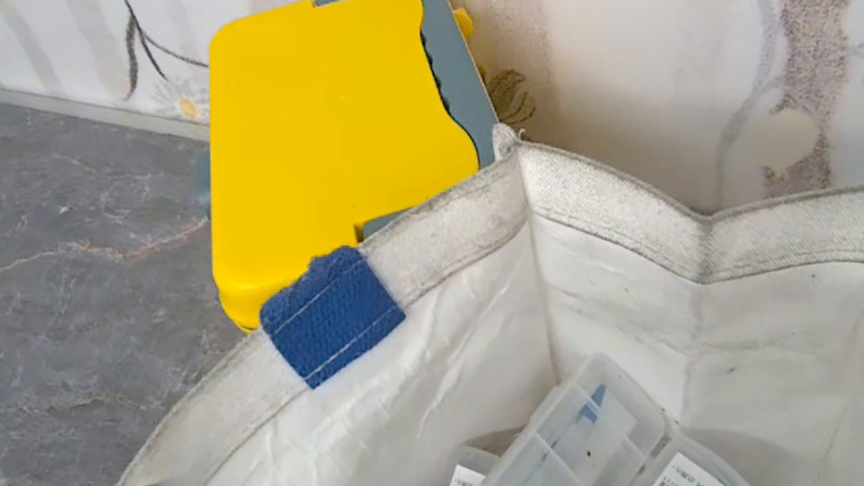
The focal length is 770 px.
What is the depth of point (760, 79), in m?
0.478
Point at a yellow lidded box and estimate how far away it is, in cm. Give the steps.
Location: (335, 145)
Edges: (210, 185), (491, 101)
Span in pixels = √((491 − 210)² + (185 − 101)²) = 293 px
Physical span ≈ 15.5 cm
Depth = focal length × physical span ÷ span in pixels = 770 × 15.5 ÷ 293 = 40.7 cm
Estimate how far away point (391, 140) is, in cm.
40.5
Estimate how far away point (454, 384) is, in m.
0.301
